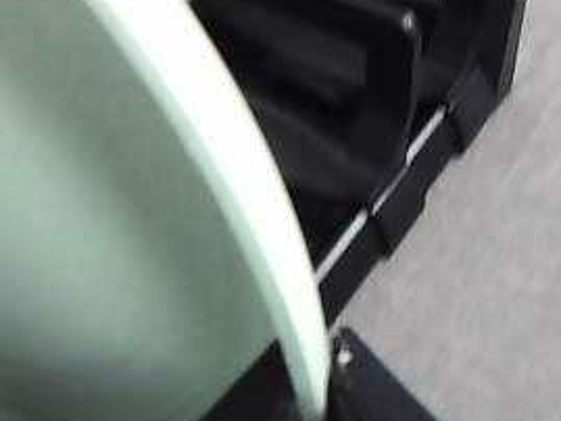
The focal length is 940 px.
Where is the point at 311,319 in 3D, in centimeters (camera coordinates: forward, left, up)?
(10.8, -0.4, -1.2)

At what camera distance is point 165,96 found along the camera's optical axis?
0.299ft

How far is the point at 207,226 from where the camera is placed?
0.422ft

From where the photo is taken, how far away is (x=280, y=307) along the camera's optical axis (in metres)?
0.103

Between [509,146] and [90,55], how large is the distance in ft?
0.767

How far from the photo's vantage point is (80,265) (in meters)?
0.148

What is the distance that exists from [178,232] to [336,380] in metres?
0.034

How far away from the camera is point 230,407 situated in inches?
4.18

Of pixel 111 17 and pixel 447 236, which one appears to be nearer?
pixel 111 17

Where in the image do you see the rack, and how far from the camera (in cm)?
(363, 44), 27.9 cm

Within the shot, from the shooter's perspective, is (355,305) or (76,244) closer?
(76,244)

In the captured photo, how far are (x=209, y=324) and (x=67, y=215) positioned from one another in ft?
0.088

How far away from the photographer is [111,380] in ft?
0.522

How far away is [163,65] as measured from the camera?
0.090 m

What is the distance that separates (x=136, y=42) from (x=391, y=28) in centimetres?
18.6

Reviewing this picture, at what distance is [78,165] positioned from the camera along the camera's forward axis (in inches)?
5.40

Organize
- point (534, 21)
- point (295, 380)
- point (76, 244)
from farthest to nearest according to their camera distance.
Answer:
point (534, 21), point (76, 244), point (295, 380)

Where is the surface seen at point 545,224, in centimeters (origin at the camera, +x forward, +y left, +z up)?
(30.8, -8.7, -0.4)
